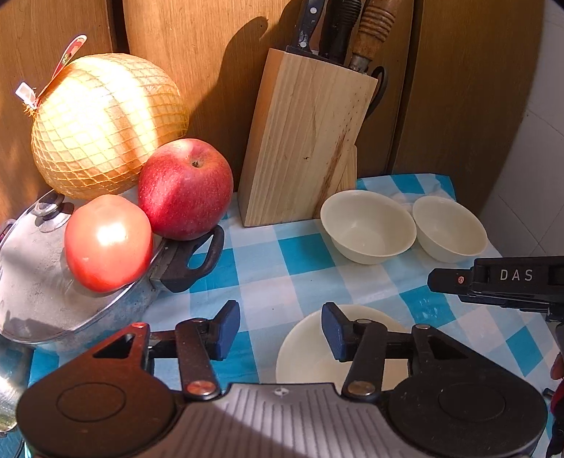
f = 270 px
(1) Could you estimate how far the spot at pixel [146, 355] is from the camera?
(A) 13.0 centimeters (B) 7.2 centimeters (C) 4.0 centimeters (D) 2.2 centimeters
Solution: B
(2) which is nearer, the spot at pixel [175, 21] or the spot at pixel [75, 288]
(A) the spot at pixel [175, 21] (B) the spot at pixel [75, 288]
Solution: B
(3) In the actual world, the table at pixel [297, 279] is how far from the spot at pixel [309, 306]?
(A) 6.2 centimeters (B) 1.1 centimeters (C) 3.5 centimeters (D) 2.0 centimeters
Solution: C
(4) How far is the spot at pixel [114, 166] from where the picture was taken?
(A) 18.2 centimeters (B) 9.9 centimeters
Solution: A
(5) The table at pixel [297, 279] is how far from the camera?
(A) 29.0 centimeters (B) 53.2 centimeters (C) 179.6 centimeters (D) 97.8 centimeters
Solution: A
